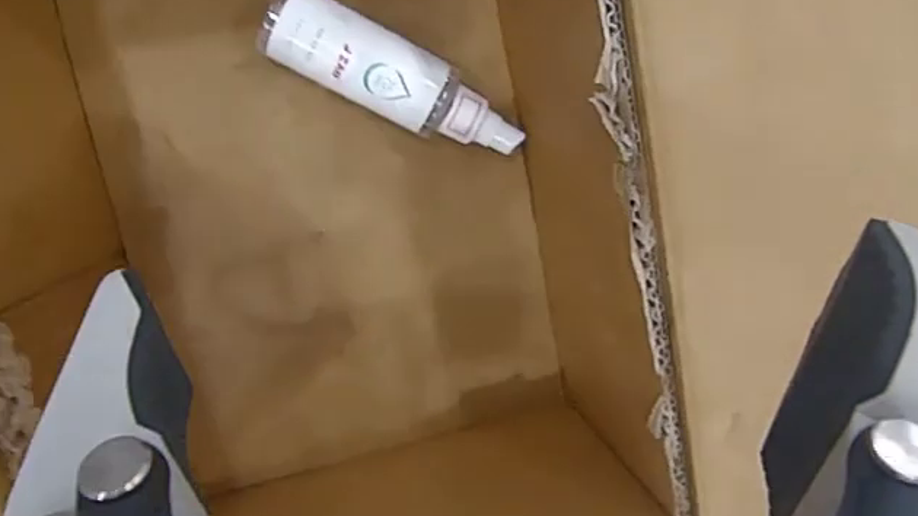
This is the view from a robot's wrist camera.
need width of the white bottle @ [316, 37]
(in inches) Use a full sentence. The true width of the white bottle @ [316, 37] is 1.5 in.
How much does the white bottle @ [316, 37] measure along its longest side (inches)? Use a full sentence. The physical length of the white bottle @ [316, 37] comes to roughly 5.4 in.
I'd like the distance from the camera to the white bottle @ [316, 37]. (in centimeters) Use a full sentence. The distance between the lens and the white bottle @ [316, 37] is 32.9 cm.
